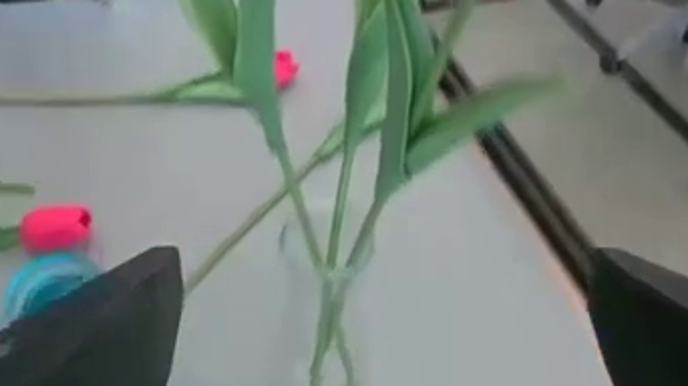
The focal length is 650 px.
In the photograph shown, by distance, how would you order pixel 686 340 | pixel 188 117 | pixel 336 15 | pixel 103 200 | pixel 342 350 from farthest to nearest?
pixel 336 15 → pixel 188 117 → pixel 103 200 → pixel 342 350 → pixel 686 340

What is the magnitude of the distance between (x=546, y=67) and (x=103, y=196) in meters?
1.744

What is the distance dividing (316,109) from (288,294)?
0.608ft

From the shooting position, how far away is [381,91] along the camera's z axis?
29.2 centimetres

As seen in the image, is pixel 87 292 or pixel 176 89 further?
pixel 176 89

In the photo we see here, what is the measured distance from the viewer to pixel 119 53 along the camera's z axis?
602 mm

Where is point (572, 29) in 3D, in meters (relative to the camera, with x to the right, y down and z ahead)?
(0.747, -0.540, 2.128)

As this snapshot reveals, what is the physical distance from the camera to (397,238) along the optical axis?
19.01 inches

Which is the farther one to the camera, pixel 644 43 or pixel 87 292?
pixel 644 43

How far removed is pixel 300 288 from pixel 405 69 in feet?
0.906

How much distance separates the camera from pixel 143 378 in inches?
3.54

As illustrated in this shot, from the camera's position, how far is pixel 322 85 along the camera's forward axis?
589 mm

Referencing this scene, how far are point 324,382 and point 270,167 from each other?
0.185 meters

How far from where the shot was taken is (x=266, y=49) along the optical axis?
250 mm

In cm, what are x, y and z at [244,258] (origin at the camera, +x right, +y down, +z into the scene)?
(-7.2, 4.6, 46.5)

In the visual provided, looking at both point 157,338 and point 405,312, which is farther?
point 405,312

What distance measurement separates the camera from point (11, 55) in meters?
0.590

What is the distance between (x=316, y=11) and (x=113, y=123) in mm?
241

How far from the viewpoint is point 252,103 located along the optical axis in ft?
0.871

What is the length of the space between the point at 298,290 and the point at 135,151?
0.612 feet

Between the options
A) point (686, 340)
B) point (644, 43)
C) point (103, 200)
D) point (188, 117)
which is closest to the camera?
point (686, 340)

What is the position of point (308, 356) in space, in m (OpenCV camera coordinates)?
(-0.023, 0.104, 0.420)

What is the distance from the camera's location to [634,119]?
184.8cm
